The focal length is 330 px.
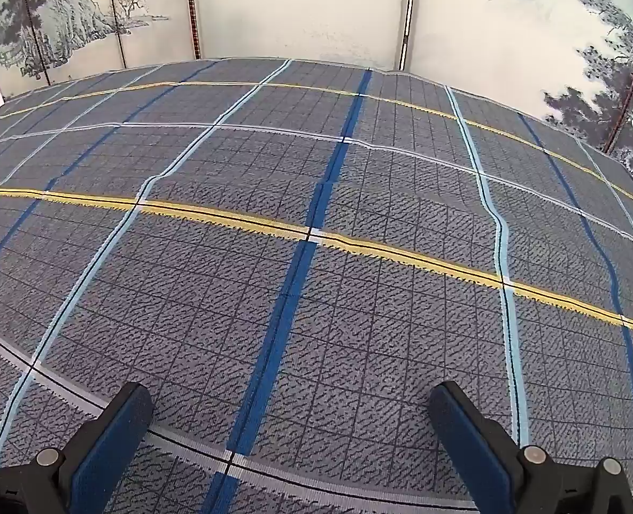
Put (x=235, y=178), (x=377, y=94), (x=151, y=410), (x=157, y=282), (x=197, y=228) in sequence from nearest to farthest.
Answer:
(x=151, y=410) < (x=157, y=282) < (x=197, y=228) < (x=235, y=178) < (x=377, y=94)

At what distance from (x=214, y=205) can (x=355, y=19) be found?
655 millimetres

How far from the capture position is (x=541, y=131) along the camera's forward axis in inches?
12.79

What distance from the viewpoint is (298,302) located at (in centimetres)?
13.7

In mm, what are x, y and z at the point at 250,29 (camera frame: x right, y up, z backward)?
(-141, 548, -635)

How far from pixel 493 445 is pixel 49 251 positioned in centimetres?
22.8

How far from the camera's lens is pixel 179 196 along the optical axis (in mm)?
180

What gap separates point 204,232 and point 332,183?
0.264ft

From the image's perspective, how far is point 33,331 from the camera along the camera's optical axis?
11.4 centimetres

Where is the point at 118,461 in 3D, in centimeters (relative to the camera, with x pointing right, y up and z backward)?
(-5.5, -5.7, -6.7)

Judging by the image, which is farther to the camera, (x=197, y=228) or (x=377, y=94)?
(x=377, y=94)

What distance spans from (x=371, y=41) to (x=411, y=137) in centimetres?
52.9

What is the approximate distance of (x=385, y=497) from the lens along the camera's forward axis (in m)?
0.09

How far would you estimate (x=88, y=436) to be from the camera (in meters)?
0.06

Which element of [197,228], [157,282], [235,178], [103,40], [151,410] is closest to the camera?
[151,410]

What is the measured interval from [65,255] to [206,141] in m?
0.13

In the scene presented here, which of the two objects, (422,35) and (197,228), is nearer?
(197,228)

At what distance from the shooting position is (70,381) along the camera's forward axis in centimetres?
10.2

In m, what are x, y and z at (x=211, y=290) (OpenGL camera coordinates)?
(-0.046, -0.014, -0.138)

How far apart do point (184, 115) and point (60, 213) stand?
0.14 m

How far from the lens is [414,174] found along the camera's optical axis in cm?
20.8

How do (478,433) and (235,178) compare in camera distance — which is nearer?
(478,433)

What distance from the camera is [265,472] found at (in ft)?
0.29
